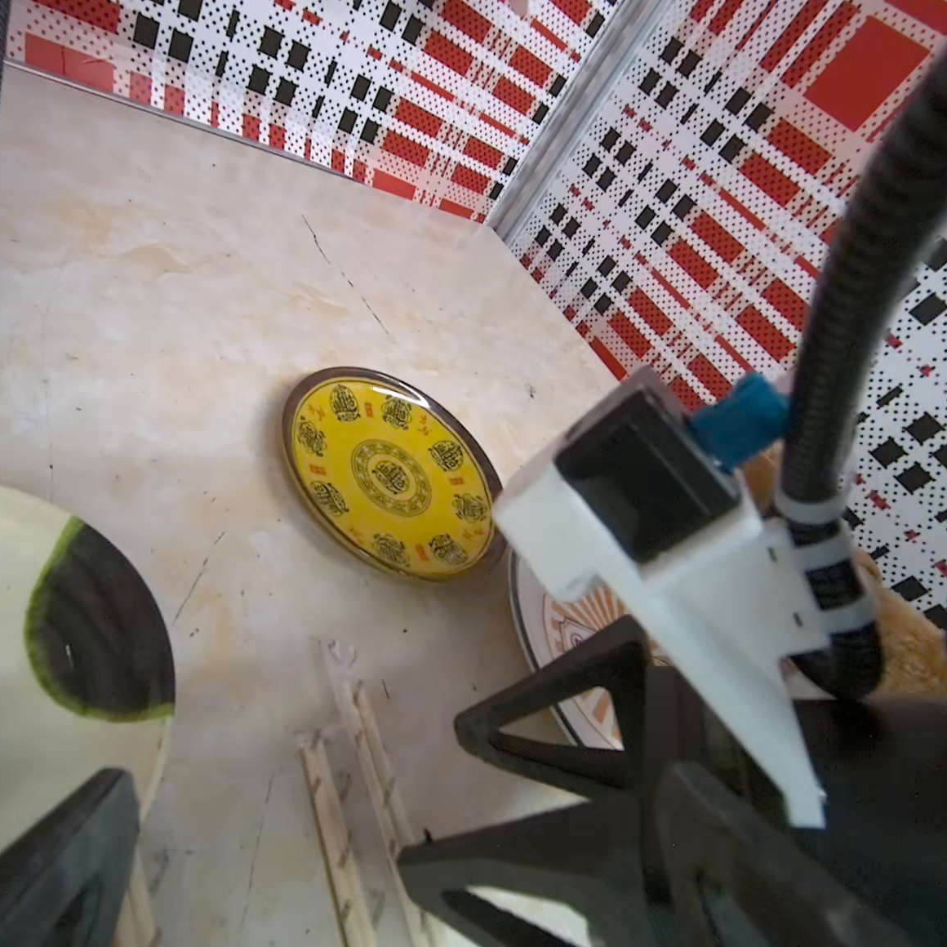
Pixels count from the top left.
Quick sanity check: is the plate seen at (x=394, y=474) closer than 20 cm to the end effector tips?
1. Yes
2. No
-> 2
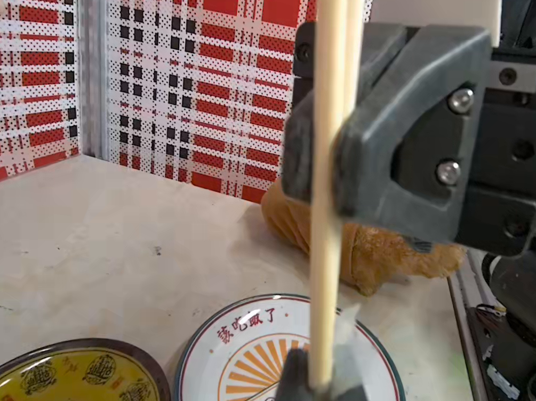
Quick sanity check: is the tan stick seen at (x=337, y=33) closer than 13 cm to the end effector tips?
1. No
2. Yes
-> 2
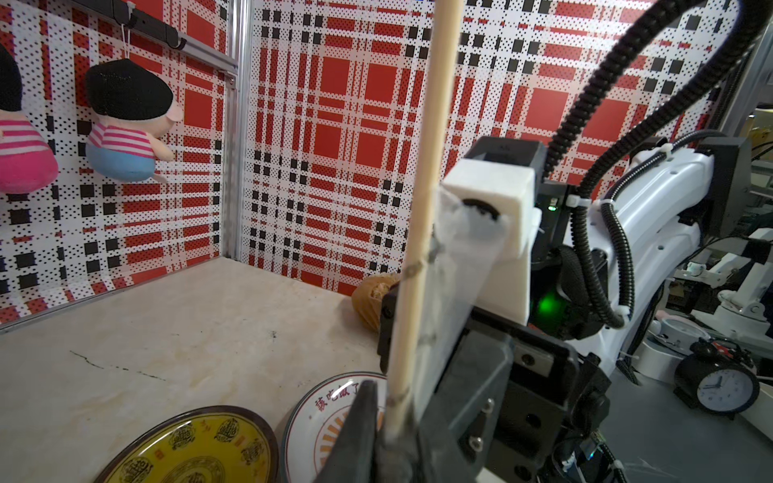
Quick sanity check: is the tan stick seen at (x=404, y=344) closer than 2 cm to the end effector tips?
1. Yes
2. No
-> 2
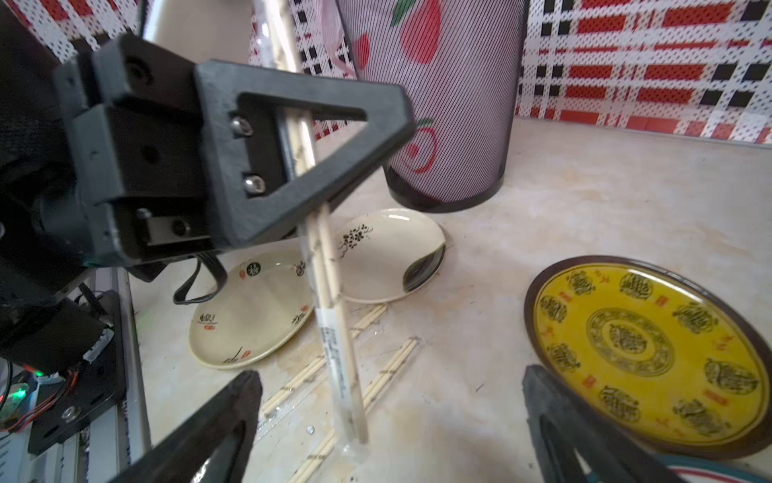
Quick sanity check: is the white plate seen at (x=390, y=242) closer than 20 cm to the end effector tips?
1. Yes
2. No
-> 2
